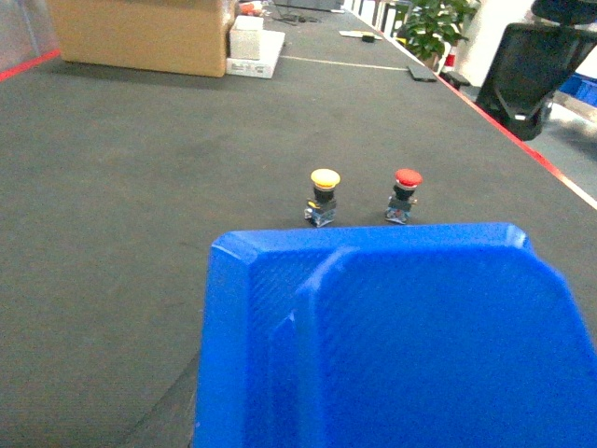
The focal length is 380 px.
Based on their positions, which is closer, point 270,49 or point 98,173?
point 98,173

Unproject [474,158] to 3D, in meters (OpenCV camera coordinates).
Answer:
(0.376, -0.172, 0.849)

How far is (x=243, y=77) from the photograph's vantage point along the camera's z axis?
1.15 m

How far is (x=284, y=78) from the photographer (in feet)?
3.89

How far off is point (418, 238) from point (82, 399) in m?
0.37

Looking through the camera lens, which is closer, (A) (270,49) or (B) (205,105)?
(B) (205,105)

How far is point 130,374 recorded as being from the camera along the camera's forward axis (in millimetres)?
351

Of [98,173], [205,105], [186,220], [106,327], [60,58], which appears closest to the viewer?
[106,327]

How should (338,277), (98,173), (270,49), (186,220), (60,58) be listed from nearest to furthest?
(338,277), (186,220), (98,173), (60,58), (270,49)

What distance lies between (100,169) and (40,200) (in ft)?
0.38

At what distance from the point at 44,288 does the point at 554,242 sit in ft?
2.35

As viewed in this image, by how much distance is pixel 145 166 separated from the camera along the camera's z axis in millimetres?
660

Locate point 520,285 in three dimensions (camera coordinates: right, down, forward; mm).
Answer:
(38, 9, 67)

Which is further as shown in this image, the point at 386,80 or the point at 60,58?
the point at 386,80

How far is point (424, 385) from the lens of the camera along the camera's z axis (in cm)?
6.1

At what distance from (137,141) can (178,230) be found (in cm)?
31.6

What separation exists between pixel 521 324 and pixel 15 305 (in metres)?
0.48

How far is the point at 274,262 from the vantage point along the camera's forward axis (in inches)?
3.06

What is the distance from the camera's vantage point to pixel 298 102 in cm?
102.4

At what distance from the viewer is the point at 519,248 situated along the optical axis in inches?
2.74

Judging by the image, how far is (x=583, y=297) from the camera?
504mm

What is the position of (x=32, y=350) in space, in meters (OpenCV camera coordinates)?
(-0.263, 0.111, 0.358)

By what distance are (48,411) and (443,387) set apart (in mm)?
376
